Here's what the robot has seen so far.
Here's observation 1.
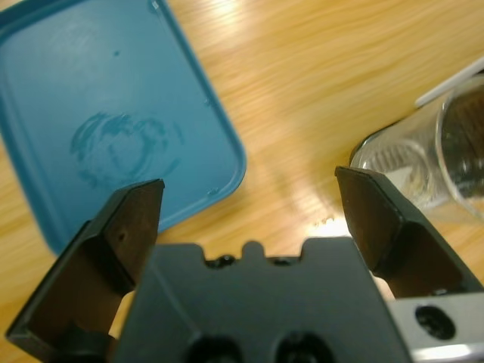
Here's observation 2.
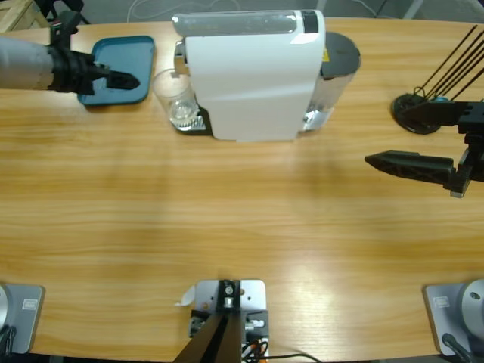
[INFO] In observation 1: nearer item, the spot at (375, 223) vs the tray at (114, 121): spot at (375, 223)
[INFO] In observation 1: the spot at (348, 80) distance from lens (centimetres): 21.7
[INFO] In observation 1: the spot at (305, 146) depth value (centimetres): 20.7
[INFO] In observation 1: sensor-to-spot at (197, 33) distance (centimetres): 20.7
